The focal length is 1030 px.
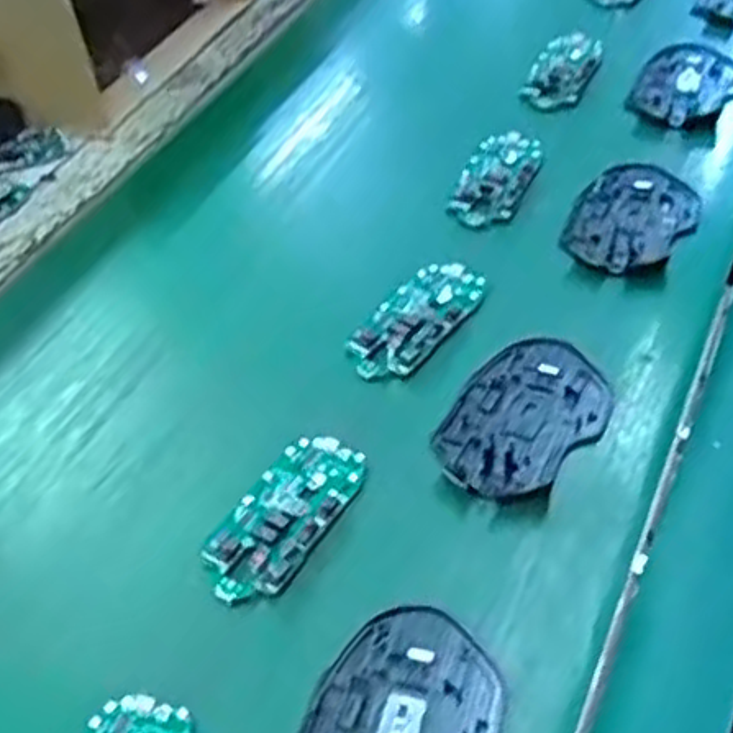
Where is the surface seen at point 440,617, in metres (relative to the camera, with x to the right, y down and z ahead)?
(0.032, 0.108, 0.439)

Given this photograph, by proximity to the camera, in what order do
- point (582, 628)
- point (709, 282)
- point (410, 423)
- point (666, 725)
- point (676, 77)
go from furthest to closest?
point (676, 77), point (709, 282), point (410, 423), point (582, 628), point (666, 725)

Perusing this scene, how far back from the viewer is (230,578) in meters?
0.47

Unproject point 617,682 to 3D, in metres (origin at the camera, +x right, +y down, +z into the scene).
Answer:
(0.104, 0.132, 0.420)

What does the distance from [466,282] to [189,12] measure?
41.0 cm

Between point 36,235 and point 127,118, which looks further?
point 127,118

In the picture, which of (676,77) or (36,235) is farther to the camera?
(676,77)

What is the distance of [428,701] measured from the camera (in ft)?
1.34

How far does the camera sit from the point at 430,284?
24.03 inches

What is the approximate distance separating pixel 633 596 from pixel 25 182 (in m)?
0.49

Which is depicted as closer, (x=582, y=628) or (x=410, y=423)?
(x=582, y=628)

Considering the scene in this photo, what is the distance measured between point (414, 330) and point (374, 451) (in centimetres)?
8.6

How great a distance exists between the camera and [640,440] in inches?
20.00

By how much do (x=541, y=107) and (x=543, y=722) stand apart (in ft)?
1.58

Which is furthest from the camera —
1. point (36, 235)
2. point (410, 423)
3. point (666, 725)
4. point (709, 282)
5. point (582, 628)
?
point (36, 235)

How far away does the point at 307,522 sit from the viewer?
18.82 inches

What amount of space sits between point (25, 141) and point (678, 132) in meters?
0.46

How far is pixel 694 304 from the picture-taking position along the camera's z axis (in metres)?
0.58

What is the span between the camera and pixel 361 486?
0.50 meters

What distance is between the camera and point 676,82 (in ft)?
2.45

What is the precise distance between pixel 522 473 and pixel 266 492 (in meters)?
0.12

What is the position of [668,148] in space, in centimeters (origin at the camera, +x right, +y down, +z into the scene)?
(20.3, -14.6, 69.4)

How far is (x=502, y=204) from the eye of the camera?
650 mm
